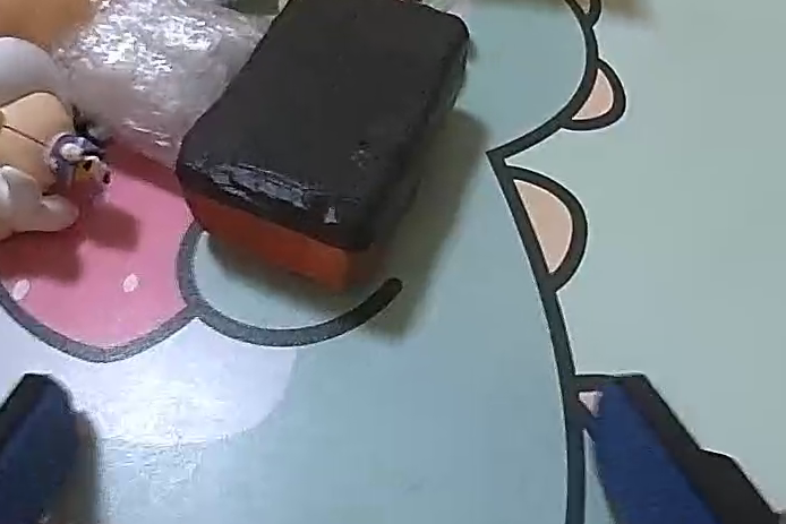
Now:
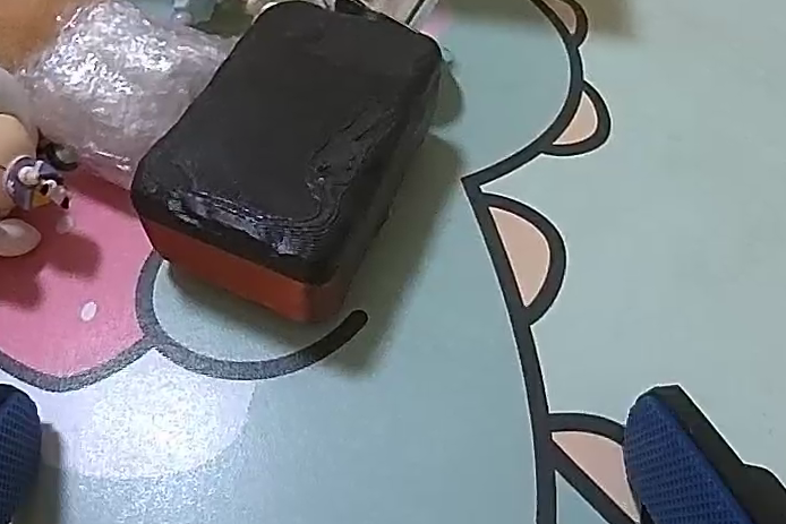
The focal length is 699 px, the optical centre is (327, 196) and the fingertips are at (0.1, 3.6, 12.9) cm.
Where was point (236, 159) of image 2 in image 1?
[279, 133]
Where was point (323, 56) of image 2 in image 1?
[358, 35]
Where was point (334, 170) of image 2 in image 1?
[374, 143]
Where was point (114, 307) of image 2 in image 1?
[156, 278]
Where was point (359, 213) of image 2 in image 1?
[393, 185]
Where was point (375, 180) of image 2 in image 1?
[408, 153]
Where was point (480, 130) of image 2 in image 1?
[501, 105]
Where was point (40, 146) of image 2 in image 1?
[76, 123]
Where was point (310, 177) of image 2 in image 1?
[352, 150]
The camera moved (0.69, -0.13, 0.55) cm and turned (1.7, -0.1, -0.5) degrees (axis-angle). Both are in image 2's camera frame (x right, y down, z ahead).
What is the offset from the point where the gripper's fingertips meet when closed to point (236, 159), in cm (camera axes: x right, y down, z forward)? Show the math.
Match in image 1: (279, 133)
Lens distortion: small
Corrected for the turn = (279, 133) rotated by (-1.7, 0.1, 0.5) degrees = (281, 153)
Disparity in x = 281 - 236 = 45 px
Pixels from centre = 281 - 327 = -46 px
Depth = (focal length × move right - pixels from centre × move ahead) / disparity = (699 × 0.69 - (-46) × 0.55) / 45 = (482.31 - (-25.3)) / 45 = 507.61 / 45 = 11.3 cm
Right of the camera = (x - centre x) × depth / focal length = (236 - 327) × 11.3 / 699 = -1.5 cm
Down from the camera = (y - centre y) × depth / focal length = (159 - 196) × 11.3 / 699 = -0.6 cm
From the fingertips = (right, down, depth) - fingertips = (-1.5, -0.6, 11.3) - (0.1, 3.6, 12.9) = (-1.6, -4.2, -1.6) cm
Between the fingers? no
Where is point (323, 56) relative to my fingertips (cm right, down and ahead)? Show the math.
Match in image 1: (358, 35)
Lens distortion: small
Corrected for the turn = (358, 35) rotated by (-1.7, 0.1, 0.5) degrees = (360, 57)
Disparity in x = 360 - 323 = 37 px
Pixels from centre = 360 - 327 = 33 px
Depth = (focal length × move right - pixels from centre × move ahead) / disparity = (699 × 0.69 - 33 × 0.55) / 37 = (482.31 - 18.15) / 37 = 464.16 / 37 = 12.5 cm
Right of the camera = (x - centre x) × depth / focal length = (323 - 327) × 12.5 / 699 = -0.1 cm
Down from the camera = (y - centre y) × depth / focal length = (56 - 196) × 12.5 / 699 = -2.5 cm
From the fingertips = (right, down, depth) - fingertips = (-0.1, -2.5, 12.5) - (0.1, 3.6, 12.9) = (-0.2, -6.1, -0.4) cm
Between the fingers? no
